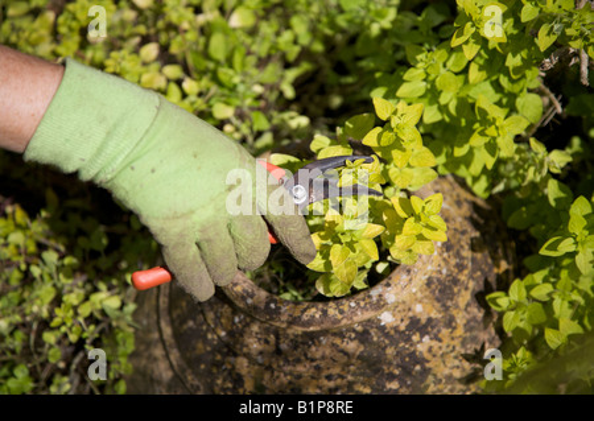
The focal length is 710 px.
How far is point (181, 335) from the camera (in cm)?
60.2
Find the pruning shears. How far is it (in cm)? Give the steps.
Position in the image: (298, 193)
Endpoints: (132, 283), (367, 156)
Size in pixels = sqrt((367 - 132)^2 + (283 - 156)^2) = 267 px
True size: about 19.4 cm
Depth = focal length * true size / size in pixels = 710 * 19.4 / 267 = 51.6 cm
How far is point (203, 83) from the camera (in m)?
0.719
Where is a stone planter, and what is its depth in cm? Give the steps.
Position in the image: (337, 330)
Endpoints: (131, 378), (506, 272)
Size in pixels = sqrt((506 - 131)^2 + (378 - 272)^2) = 390 px
True size: about 30.4 cm
Depth = focal length * true size / size in pixels = 710 * 30.4 / 390 = 55.3 cm
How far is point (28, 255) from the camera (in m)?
0.745
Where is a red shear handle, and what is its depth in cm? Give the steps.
Position in the image: (165, 275)
Endpoints: (137, 289), (284, 176)
Size in pixels = sqrt((284 - 137)^2 + (289 - 176)^2) = 185 px
True size: about 13.4 cm
Depth = focal length * true size / size in pixels = 710 * 13.4 / 185 = 51.4 cm
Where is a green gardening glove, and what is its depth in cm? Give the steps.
Position in the image: (163, 176)
Endpoints: (57, 91), (305, 263)
Size in pixels = sqrt((305 - 57)^2 + (263 - 91)^2) = 302 px
True size: about 21.0 cm
Depth = focal length * true size / size in pixels = 710 * 21.0 / 302 = 49.4 cm
